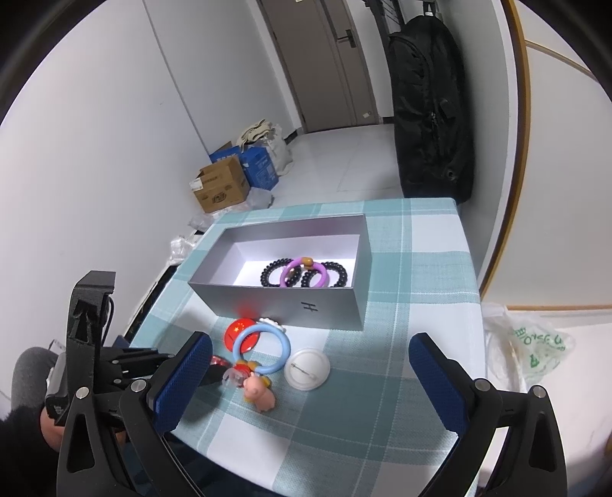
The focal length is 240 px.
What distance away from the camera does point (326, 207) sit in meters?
0.378

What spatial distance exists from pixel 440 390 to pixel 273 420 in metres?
0.153

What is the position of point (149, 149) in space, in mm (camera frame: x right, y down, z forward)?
(-820, -589, 881)

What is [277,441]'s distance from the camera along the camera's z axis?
6.01 inches

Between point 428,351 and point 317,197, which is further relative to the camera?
point 317,197

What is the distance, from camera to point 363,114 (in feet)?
6.671

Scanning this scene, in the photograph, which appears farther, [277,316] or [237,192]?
[237,192]

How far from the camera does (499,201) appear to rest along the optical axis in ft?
0.880

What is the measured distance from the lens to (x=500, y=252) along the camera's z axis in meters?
0.330

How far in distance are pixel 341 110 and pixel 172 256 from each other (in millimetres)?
2126

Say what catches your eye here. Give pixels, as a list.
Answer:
- smooth purple bracelet [303, 273]

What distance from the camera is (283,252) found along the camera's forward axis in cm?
29.8

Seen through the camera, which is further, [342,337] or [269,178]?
[269,178]

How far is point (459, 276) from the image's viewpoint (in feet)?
0.694

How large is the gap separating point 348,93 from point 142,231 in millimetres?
2195

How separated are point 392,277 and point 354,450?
0.174 m

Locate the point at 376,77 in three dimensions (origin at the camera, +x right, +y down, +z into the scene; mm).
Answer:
(629, -1813, 1663)

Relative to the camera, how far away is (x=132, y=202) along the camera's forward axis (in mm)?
853
